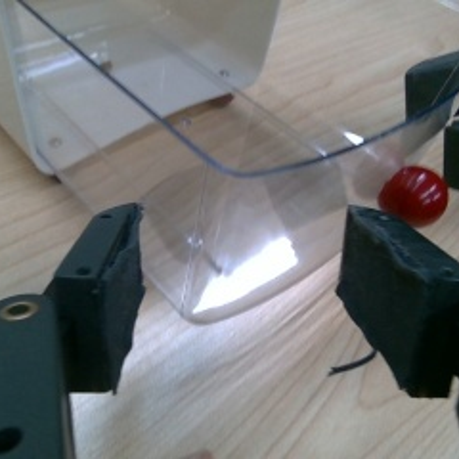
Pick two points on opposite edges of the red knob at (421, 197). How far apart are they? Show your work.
True size ≈ 1.4 cm
Opposite edges: (390, 180), (444, 209)
Size in pixels = √((444 − 390)² + (209 − 180)²) = 61 px
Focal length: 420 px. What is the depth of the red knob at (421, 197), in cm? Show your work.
Distance = focal length × true size / size in pixels = 420 × 1.4 / 61 = 9.6 cm
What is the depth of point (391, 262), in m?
0.075
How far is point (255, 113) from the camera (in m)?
0.221
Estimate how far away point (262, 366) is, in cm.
13.6
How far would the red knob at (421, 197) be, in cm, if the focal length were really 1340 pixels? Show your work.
Distance = focal length × true size / size in pixels = 1340 × 1.4 / 61 = 30.8 cm
